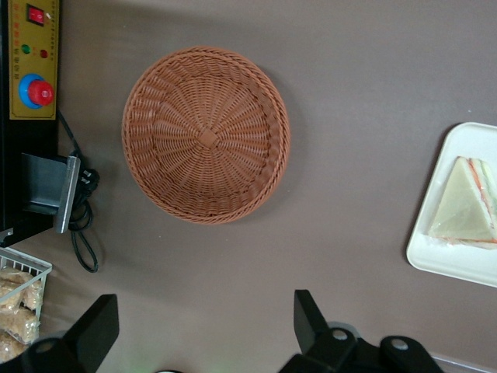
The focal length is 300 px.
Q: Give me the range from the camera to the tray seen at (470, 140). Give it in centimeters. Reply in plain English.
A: The depth of the tray seen at (470, 140) is 49 centimeters.
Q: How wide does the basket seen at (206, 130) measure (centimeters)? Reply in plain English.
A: Side to side, the width of the basket seen at (206, 130) is about 29 centimeters.
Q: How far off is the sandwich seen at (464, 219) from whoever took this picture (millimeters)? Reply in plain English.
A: Measured from the camera, the sandwich seen at (464, 219) is 510 millimeters away.
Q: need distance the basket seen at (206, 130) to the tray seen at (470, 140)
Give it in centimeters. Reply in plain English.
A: A string stretched from the basket seen at (206, 130) to the tray seen at (470, 140) would measure 44 centimeters.
